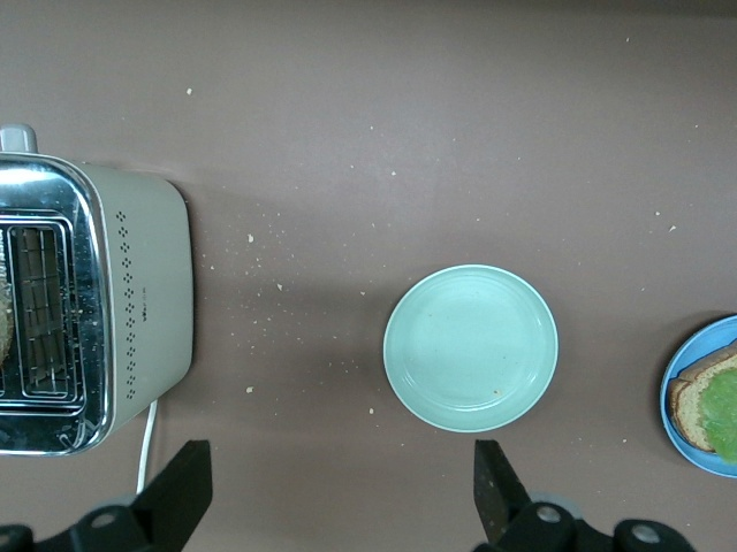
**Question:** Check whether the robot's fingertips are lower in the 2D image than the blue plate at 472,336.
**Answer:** yes

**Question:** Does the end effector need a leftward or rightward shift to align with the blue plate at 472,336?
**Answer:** right

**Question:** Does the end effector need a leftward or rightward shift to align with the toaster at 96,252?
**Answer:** left

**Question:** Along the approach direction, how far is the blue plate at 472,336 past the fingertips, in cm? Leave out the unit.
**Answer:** 35.4

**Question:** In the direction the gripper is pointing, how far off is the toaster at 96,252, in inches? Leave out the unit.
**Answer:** 7.3

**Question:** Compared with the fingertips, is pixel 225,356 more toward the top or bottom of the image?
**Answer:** top

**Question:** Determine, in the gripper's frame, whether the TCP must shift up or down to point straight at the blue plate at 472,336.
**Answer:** down

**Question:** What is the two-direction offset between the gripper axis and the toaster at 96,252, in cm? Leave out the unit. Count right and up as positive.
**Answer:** [-20.5, 6.8]

